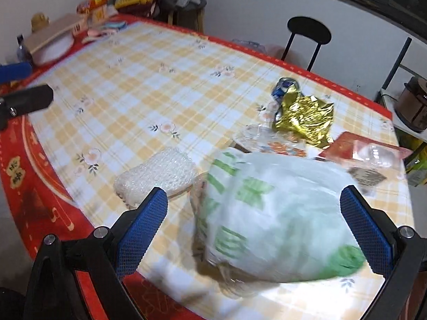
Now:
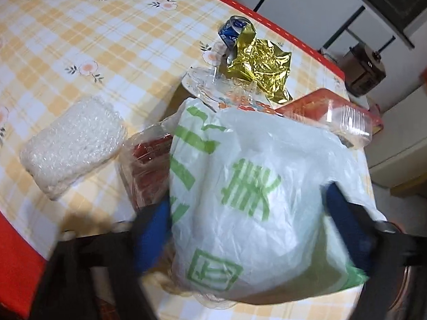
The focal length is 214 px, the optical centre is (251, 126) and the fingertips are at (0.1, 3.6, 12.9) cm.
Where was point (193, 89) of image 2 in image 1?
[240, 140]
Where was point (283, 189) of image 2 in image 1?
[275, 193]
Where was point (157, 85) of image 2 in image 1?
[222, 140]
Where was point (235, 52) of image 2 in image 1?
[282, 110]
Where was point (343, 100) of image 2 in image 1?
[366, 139]
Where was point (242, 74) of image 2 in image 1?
[289, 128]
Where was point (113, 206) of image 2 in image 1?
[183, 223]
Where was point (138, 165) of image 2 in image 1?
[201, 191]
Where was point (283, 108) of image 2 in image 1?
[324, 152]
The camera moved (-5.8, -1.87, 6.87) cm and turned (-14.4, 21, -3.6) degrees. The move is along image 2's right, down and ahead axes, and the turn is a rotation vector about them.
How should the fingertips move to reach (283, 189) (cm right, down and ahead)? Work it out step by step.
In image 1: (275, 193)
Lens distortion: small
With the camera's turn undone = (275, 193) rotated by (14.4, -21, 3.6) degrees = (193, 137)
Disparity in x = 193 − 283 = -90 px
Pixels from centre = 193 − 251 = -58 px
Depth = (focal length × move right − pixels from centre × move ahead) ÷ disparity = (214 × (-5.8) − (-58) × 6.87) ÷ (-90) = (-1241.2 − (-398.46)) ÷ (-90) = -842.74 ÷ (-90) = 9.4 cm
Right of the camera ≈ 1.5 cm
Down from the camera ≈ 2.9 cm
From the fingertips = (right, down, depth) − fingertips = (1.5, 2.9, 9.4) − (0.1, 3.6, 12.9) = (1.4, -0.7, -3.5) cm
Would the fingertips close on that exact spot? maybe
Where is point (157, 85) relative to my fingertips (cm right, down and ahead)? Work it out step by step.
In image 1: (222, 140)
Lens distortion: too large to triangulate
Depth by eye ≈ 27.4 cm
Right of the camera ≈ -13.1 cm
Down from the camera ≈ -5.8 cm
From the fingertips = (right, down, depth) − fingertips = (-13.1, -5.8, 27.4) − (0.1, 3.6, 12.9) = (-13.2, -9.4, 14.5) cm
Would the fingertips close on that exact spot? no
